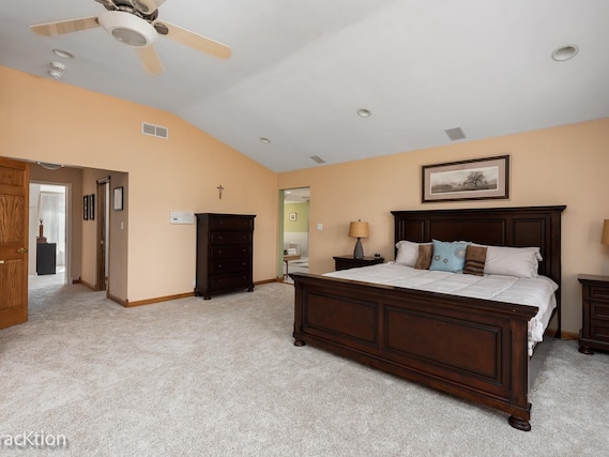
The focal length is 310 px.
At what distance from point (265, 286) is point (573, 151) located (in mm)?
5341

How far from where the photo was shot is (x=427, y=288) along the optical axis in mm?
2667

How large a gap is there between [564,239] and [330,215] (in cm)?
352

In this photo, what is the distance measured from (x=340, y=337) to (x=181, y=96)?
3.92 metres

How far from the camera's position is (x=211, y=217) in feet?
17.4

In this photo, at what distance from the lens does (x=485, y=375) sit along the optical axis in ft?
6.81

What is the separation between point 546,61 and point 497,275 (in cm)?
214

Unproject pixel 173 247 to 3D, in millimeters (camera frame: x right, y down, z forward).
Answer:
(-2188, 324, 5339)

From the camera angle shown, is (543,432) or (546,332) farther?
(546,332)

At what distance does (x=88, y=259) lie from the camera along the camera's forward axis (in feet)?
21.4

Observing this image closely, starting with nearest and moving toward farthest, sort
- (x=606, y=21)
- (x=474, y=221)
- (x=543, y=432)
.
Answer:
(x=543, y=432) → (x=606, y=21) → (x=474, y=221)

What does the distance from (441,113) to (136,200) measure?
14.8 ft

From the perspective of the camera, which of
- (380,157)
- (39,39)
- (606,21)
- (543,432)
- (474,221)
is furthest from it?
(380,157)

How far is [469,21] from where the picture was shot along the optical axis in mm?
2536

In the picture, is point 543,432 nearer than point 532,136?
Yes

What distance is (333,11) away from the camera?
2.62 m

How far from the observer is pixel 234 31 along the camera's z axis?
9.63 ft

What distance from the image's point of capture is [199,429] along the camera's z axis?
76.7 inches

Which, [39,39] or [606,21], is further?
[39,39]

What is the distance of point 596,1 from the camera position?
2.18 meters

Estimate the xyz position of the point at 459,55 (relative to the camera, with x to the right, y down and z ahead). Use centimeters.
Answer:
(146, -163, 289)

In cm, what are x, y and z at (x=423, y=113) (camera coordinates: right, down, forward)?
(149, -143, 386)

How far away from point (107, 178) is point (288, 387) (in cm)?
501
